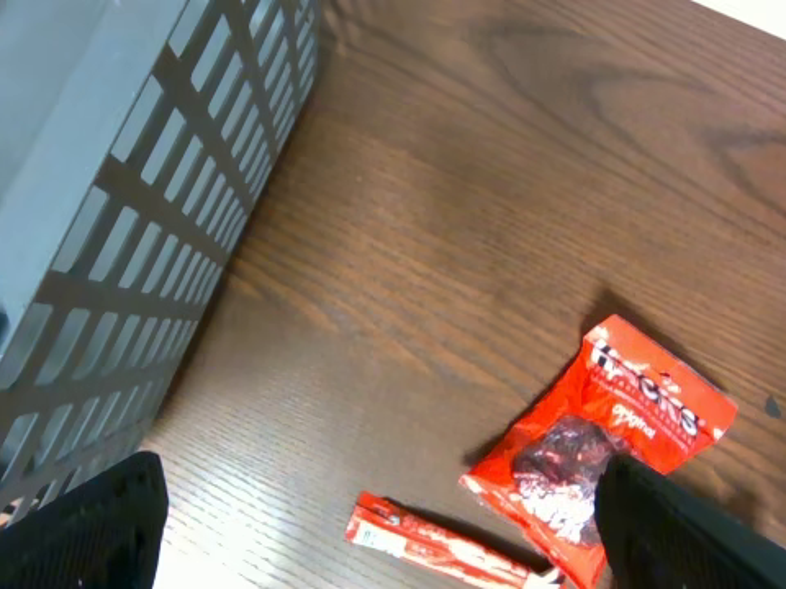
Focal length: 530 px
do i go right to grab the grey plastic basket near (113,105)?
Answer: No
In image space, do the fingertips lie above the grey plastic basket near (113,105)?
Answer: No
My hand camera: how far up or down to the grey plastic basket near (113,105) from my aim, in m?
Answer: 0.058 m up
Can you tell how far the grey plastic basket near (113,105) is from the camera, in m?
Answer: 0.121 m
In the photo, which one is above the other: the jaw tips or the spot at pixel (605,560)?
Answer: The jaw tips
